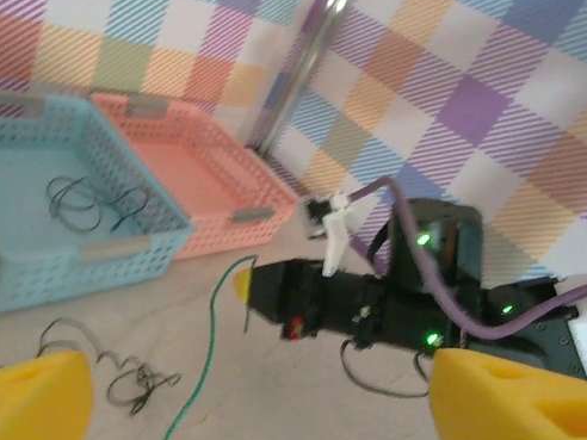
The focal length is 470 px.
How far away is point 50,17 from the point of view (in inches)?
22.78

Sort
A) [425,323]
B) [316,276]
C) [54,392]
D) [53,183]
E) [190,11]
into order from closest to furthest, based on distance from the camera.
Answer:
[54,392] → [425,323] → [316,276] → [53,183] → [190,11]

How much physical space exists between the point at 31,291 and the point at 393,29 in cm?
73.3

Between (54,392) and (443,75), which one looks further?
(443,75)

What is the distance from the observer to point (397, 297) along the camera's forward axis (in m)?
0.386

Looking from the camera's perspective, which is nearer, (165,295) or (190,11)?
(165,295)

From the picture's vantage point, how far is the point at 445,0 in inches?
30.97

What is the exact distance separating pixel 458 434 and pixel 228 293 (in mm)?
517

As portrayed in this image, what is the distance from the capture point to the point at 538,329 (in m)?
0.349

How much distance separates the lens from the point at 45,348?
41.0cm

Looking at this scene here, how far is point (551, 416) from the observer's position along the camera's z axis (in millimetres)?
75

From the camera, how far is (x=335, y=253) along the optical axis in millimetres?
414

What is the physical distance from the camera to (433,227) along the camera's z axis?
1.173ft

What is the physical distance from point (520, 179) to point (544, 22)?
0.233 metres

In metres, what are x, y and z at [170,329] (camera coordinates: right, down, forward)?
(-0.133, 0.118, 0.499)

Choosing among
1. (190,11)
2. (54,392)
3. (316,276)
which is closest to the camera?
(54,392)

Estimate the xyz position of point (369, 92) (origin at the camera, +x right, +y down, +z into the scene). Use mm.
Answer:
(142, -242, 890)

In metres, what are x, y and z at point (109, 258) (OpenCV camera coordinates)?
(-0.177, 0.037, 0.438)

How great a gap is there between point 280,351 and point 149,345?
0.158 metres

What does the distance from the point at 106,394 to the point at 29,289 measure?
0.388 feet

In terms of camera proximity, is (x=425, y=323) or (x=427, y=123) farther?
(x=427, y=123)

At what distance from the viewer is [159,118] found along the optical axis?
0.771 m

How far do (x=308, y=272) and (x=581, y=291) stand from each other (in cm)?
19.7
